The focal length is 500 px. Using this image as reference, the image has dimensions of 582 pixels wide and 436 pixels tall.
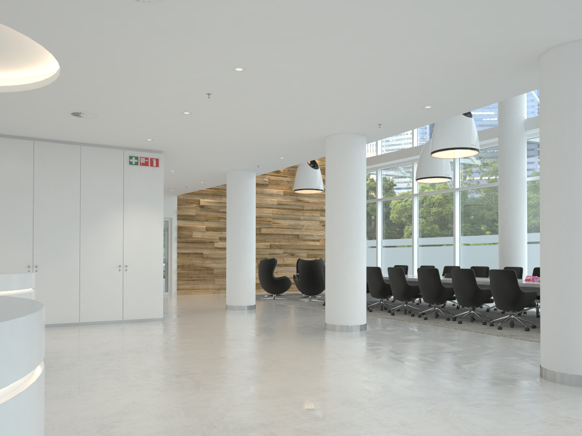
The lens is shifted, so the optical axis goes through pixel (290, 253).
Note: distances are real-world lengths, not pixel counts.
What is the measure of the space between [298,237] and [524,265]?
25.5 feet

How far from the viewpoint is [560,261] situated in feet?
15.1

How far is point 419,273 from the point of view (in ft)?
30.9

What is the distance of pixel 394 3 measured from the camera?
152 inches

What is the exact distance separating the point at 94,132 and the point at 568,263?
22.2 feet

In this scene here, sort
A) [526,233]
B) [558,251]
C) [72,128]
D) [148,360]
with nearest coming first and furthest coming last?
[558,251], [148,360], [72,128], [526,233]

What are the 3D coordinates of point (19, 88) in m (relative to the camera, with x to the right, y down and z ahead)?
(-3.20, -1.94, 5.93)

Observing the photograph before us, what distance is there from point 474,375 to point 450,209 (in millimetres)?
10789

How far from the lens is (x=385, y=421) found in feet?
11.5

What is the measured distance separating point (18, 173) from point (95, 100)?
273cm

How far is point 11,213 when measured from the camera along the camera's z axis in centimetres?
802

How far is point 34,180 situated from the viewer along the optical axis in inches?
322

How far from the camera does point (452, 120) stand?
906 cm

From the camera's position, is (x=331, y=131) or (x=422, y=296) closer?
(x=331, y=131)

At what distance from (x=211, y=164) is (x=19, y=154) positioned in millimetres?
3625

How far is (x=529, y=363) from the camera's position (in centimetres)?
550

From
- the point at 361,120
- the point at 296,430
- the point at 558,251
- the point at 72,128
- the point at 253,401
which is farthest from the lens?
the point at 72,128

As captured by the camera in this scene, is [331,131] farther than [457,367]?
Yes

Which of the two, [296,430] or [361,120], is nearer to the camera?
[296,430]

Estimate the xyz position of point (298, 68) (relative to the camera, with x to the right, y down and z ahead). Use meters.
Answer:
(0.08, -1.90, 5.20)

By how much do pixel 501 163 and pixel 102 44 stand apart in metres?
10.6

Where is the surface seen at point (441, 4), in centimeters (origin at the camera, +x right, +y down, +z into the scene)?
(117, -192, 390)

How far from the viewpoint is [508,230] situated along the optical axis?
1237 centimetres
